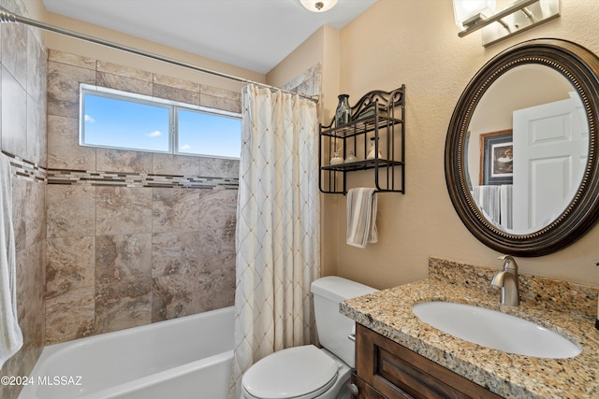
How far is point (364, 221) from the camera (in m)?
1.555
